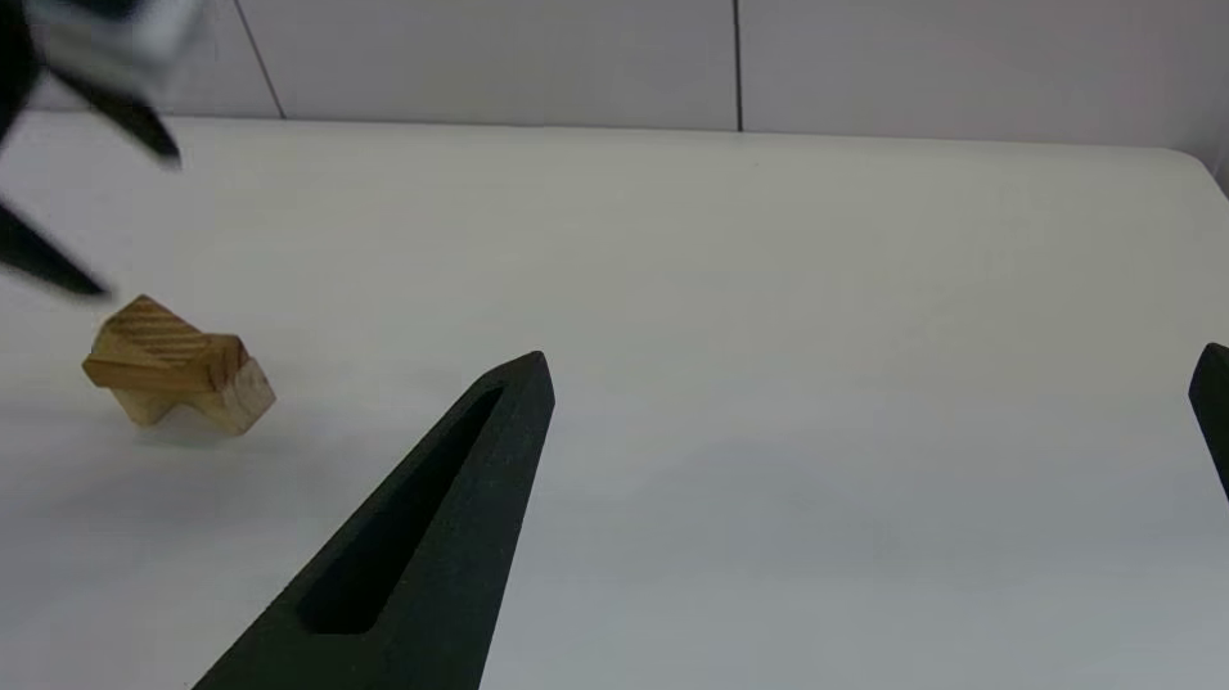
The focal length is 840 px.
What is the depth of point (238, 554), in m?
0.350
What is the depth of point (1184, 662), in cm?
31.7
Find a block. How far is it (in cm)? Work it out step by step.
Position in the image: (174, 368)
Edge pixels: (95, 340), (263, 414)
Apparent size = √((263 − 95)² + (414 − 340)²) = 184 px
True size ≈ 8.3 cm
Distance from the camera = focal length × true size / apparent size = 840 × 8.3 / 184 = 37.9 cm
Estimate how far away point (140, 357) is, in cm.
37.6
